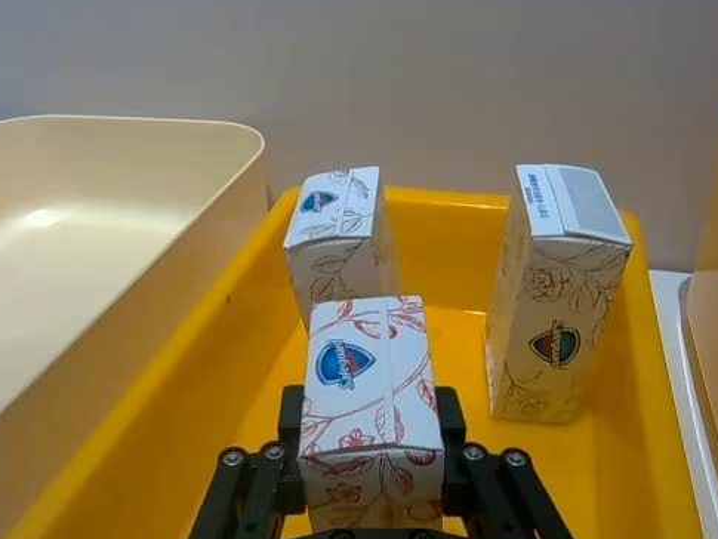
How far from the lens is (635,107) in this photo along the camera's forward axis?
1.070 feet

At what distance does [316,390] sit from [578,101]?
258mm

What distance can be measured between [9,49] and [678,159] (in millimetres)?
459

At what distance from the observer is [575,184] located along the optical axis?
0.24 meters

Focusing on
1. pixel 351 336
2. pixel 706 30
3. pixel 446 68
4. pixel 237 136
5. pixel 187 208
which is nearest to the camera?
pixel 351 336

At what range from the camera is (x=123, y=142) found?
0.43 m

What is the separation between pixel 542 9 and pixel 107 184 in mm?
332

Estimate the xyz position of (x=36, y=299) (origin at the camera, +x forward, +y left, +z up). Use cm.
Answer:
(37.4, 21.4, -2.0)

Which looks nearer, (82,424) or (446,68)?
(82,424)

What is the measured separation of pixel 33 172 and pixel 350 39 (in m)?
0.28

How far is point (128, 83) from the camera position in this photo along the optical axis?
1.350 ft

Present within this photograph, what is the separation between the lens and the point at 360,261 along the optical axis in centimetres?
21.7

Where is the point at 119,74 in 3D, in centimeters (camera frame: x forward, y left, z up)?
(40.9, 17.0, 13.8)

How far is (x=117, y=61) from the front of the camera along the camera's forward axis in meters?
0.40

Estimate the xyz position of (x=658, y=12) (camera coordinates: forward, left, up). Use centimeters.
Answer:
(29.9, -14.9, 12.8)

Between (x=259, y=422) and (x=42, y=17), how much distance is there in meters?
0.33

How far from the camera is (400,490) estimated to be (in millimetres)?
145

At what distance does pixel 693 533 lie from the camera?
5.83 inches

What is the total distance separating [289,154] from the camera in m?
0.41

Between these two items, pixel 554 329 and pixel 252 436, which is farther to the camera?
pixel 252 436

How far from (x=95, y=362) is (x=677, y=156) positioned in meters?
0.32

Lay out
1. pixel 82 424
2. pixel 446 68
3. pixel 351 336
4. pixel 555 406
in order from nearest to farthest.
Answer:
pixel 351 336, pixel 82 424, pixel 555 406, pixel 446 68

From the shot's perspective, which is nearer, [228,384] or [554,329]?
[554,329]
